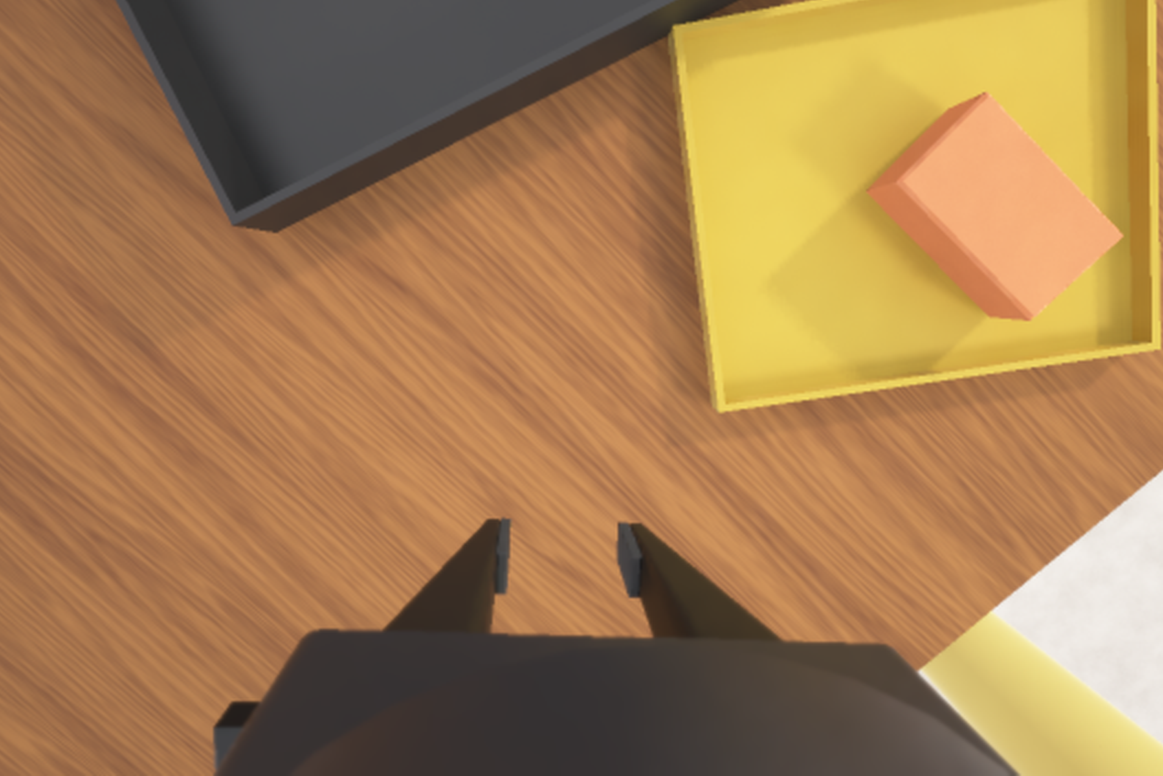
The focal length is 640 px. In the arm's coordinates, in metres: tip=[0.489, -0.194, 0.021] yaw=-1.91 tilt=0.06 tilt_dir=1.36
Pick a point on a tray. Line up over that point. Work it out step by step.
Tray: at (843, 119)
Where the gripper would land: (565, 425)
Gap right in the image ≈ 0.099 m
Gap up in the image ≈ 0.124 m
Image right, in the arm's axes = (cos(yaw), sin(yaw)) = (cos(-1.91), sin(-1.91)) = (-0.333, -0.943)
Image up, in the arm's axes = (-sin(yaw), cos(yaw)) = (0.943, -0.333)
Move = gap right * image right + gap up * image up = 0.099 * (-0.333, -0.943) + 0.124 * (0.943, -0.333) = (0.084, -0.135) m
Target = tip + move = (0.489, -0.194) + (0.084, -0.135) = (0.573, -0.329) m
Length of the move = sqrt(0.084^2 + (-0.135)^2) = 0.159 m
Lined up before the move (within 0.02 m)? 0.159 >= 0.02, so no
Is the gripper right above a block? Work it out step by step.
Block: at (994, 209)
Where the gripper would land: (565, 425)
Gap right in the image ≈ 0.145 m
Gap up in the image ≈ 0.089 m
Image right, in the arm's axes = (cos(yaw), sin(yaw)) = (cos(-1.91), sin(-1.91)) = (-0.333, -0.943)
Image up, in the arm's axes = (-sin(yaw), cos(yaw)) = (0.943, -0.333)
Move = gap right * image right + gap up * image up = 0.145 * (-0.333, -0.943) + 0.089 * (0.943, -0.333) = (0.036, -0.166) m
Target = tip + move = (0.489, -0.194) + (0.036, -0.166) = (0.525, -0.360) m
Length of the move = sqrt(0.036^2 + (-0.166)^2) = 0.170 m
Lined up (within 0.02 m)? 0.170 >= 0.02, so no
